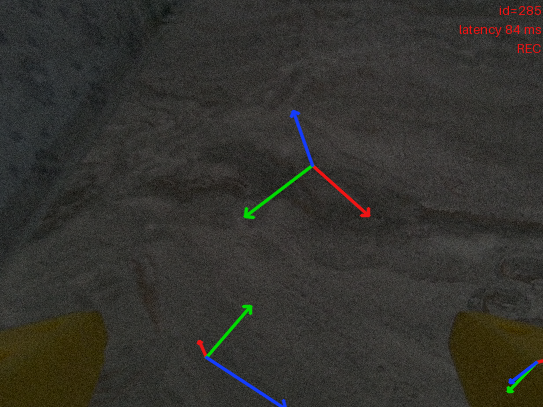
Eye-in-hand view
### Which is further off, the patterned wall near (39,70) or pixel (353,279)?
the patterned wall near (39,70)

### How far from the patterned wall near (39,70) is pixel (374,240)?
around 36.3cm

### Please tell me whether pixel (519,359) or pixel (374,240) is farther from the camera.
pixel (374,240)

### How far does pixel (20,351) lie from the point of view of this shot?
around 6.8cm

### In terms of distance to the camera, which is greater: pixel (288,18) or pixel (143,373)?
pixel (288,18)

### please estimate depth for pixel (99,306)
around 21.2cm

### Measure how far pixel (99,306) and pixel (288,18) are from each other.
around 34.9cm

